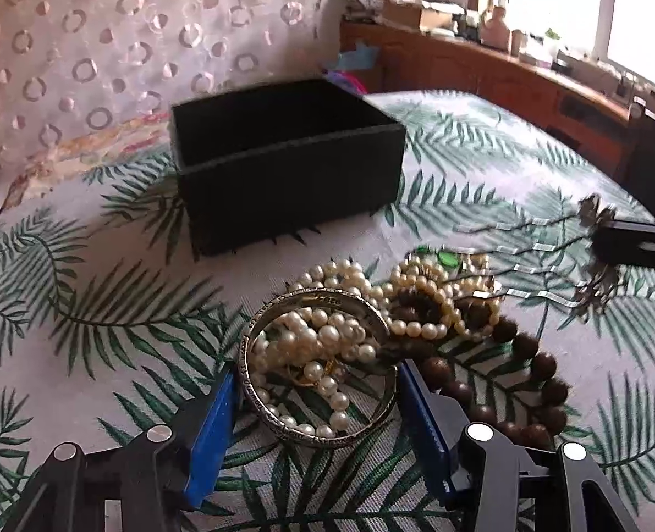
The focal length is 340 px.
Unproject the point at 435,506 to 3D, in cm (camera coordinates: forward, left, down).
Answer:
(9.6, -4.0, 8.7)

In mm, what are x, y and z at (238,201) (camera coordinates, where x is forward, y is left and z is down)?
(166, 45, -33)

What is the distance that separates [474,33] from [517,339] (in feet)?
6.24

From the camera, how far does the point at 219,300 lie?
163 mm

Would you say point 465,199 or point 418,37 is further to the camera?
point 418,37

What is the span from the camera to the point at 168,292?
16.7 cm

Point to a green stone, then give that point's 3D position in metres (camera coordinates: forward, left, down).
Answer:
(447, 258), at (0.176, -0.065, -0.005)

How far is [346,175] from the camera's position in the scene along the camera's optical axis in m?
0.18

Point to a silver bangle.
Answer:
(309,438)

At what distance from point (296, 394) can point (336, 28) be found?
2351 millimetres

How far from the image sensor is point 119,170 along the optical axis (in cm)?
27.0

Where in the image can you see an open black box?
(289, 156)

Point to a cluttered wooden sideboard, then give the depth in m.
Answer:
[512, 72], 1.047 m

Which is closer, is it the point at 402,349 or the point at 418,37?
the point at 402,349

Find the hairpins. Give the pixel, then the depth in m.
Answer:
(530,223), 0.210 m

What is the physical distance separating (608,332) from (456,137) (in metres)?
0.23

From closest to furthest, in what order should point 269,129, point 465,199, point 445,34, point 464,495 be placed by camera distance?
point 464,495, point 465,199, point 269,129, point 445,34

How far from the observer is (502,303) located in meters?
0.16

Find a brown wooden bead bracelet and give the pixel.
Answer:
(539,364)

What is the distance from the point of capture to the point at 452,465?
0.218 ft

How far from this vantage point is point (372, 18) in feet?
5.37

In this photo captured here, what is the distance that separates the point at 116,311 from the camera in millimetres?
157

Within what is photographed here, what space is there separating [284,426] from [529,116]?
4.681 feet
